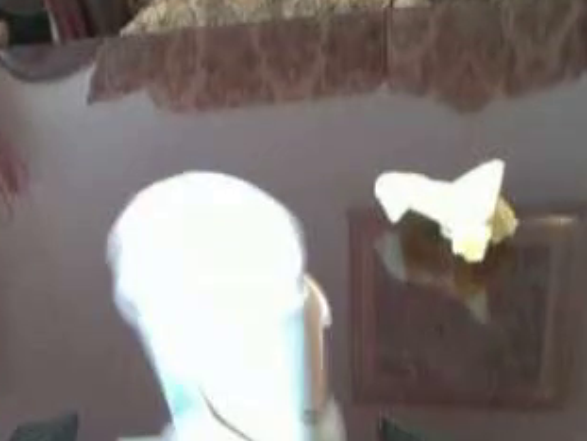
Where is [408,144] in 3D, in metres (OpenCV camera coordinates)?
(0.082, -0.042, 0.472)

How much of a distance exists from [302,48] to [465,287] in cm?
39.4

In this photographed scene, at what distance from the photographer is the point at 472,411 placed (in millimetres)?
269

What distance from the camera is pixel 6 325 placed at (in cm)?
32.2

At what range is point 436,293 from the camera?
0.333 metres

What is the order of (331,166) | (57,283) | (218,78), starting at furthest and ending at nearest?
(218,78), (331,166), (57,283)

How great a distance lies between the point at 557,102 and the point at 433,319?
0.260m

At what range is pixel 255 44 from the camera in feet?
2.319

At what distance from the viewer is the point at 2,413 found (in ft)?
0.881

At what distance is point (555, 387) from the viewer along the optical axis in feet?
0.919

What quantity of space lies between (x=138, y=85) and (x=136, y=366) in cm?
38.6

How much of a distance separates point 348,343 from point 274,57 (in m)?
0.409

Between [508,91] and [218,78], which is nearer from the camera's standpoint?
[508,91]

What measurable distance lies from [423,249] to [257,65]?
13.17 inches

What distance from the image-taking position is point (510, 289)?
0.333 m

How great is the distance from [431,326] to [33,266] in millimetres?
237

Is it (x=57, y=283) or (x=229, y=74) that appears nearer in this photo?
(x=57, y=283)

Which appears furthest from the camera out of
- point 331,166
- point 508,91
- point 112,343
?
point 508,91

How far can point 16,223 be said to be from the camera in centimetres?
41.3

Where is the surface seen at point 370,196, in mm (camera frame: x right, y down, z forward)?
(48, -12, 414)

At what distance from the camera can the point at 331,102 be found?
0.550 meters

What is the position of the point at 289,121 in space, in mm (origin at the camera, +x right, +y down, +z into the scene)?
(-5, -63, 527)
